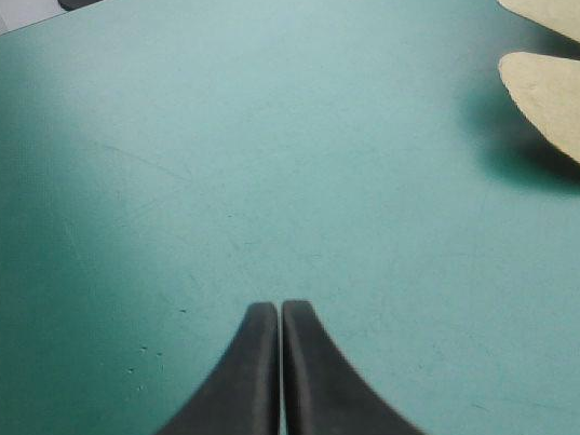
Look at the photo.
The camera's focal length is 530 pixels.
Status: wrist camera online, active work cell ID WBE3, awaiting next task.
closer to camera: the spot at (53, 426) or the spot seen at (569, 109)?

The spot at (53, 426).

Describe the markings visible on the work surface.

faint scratches and small specks

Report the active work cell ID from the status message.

The active work cell ID is WBE3.

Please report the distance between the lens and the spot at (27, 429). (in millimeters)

~286 millimeters.

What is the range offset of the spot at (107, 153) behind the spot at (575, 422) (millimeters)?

~157 millimeters.

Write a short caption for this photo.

Gripper above a mostly bare green surface

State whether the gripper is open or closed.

almost fully closed

